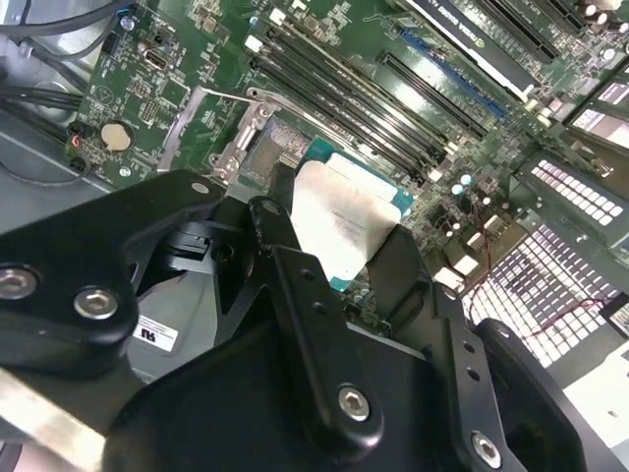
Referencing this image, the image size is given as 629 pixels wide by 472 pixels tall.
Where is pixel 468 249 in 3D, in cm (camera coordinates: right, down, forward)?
(12.1, 1.2, 30.3)

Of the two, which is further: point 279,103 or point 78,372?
point 279,103

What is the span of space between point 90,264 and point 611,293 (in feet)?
0.783

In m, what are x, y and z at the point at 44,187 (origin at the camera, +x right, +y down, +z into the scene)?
(-0.180, -0.031, 0.258)

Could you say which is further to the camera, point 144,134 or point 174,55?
point 144,134

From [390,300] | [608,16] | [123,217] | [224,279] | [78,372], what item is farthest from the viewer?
[608,16]

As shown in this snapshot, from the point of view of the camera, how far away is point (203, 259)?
10.5 cm

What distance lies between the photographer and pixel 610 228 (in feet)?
0.661

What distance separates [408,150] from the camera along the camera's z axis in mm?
283

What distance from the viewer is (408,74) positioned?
258 mm

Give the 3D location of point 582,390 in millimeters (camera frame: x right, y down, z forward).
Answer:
(130, 76, 185)

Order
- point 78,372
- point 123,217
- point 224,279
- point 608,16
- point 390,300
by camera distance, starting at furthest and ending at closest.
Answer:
point 608,16
point 390,300
point 224,279
point 123,217
point 78,372

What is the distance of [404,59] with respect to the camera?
0.837 feet

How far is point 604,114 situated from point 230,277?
26.8 cm

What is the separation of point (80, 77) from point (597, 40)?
351 mm

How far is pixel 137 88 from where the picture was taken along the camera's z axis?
0.264 metres

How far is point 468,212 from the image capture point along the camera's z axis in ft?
0.993

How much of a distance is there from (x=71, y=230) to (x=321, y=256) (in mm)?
97

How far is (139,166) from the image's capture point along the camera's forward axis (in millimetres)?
292

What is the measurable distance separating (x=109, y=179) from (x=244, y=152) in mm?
109

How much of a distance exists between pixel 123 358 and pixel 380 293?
3.77 inches

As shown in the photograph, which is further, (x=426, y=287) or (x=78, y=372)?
(x=426, y=287)

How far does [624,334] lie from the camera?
17.7cm
